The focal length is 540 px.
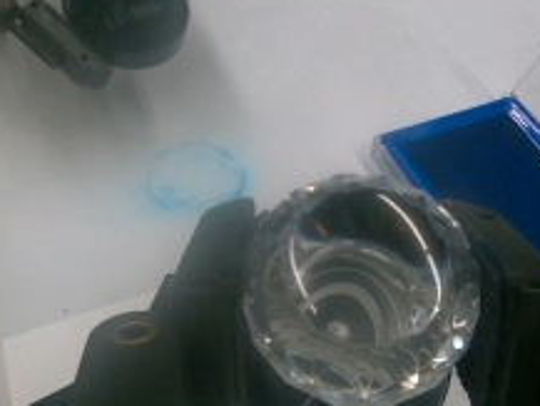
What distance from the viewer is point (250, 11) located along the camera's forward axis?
34.9cm

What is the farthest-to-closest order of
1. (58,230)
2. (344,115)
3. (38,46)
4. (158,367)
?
1. (344,115)
2. (58,230)
3. (38,46)
4. (158,367)

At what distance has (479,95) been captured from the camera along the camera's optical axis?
312 mm

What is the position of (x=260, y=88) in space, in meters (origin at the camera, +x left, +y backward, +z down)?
(0.005, -0.308, -0.064)

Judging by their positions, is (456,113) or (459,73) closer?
(456,113)

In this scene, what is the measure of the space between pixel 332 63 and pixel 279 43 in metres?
0.04

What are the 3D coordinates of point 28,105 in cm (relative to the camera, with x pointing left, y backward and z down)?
(12.7, -29.5, -5.1)

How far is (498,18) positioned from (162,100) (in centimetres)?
22.8

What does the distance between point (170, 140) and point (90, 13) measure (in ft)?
0.23

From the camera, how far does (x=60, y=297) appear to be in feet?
0.76

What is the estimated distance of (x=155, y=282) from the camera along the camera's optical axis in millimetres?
235

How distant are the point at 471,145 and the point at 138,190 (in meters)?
0.17

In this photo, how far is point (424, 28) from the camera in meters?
0.35

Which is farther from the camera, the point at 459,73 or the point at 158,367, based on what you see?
the point at 459,73

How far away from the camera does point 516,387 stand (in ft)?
0.24

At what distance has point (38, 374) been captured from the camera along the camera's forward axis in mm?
210

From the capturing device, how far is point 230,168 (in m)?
0.27

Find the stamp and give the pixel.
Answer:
(362, 292)
